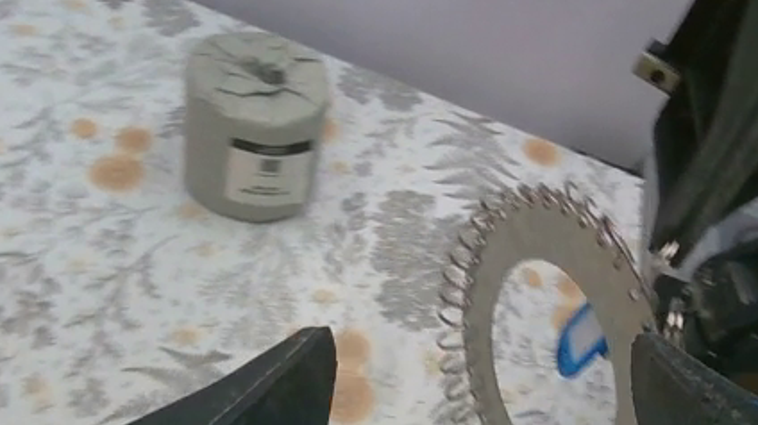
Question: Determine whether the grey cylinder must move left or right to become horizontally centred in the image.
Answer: Right

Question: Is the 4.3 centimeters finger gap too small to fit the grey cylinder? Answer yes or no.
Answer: Yes

